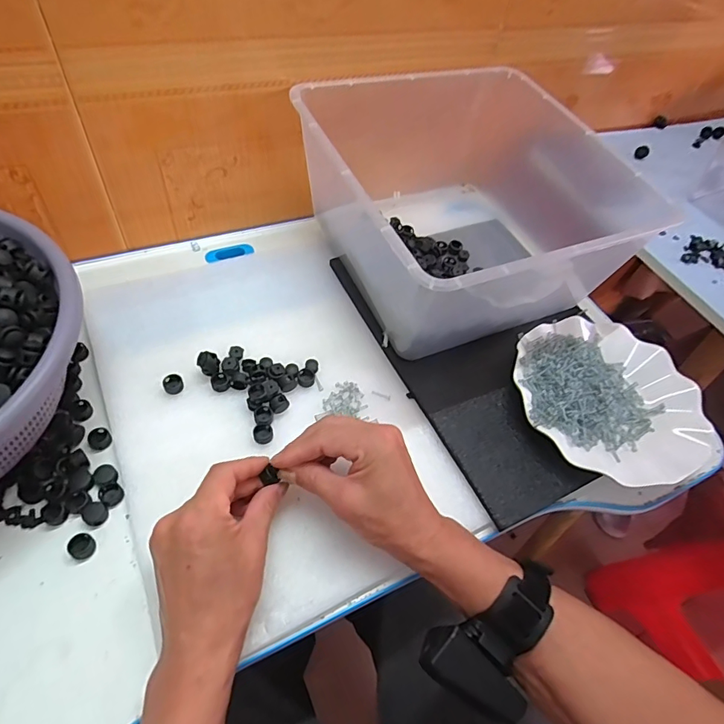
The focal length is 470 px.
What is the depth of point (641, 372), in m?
0.448
